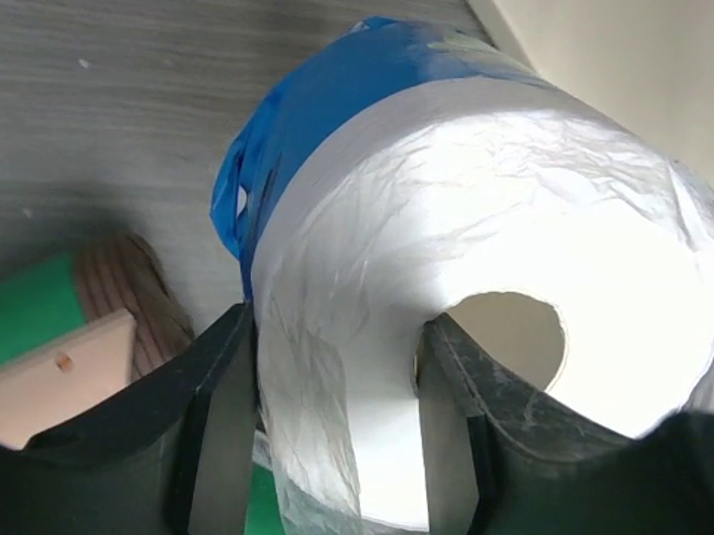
- Distance (the point at column 157, row 408, the point at column 533, row 193) (centimeters): 8
- the point at column 499, row 453 depth estimate (centimeters): 7
- closer to camera (the point at column 533, row 193 vs the point at column 157, row 408): point at column 157, row 408
- less depth (the point at column 71, row 404 vs the point at column 450, row 109): point at column 450, row 109
- measured depth of the point at column 559, row 271 (centimeters): 13
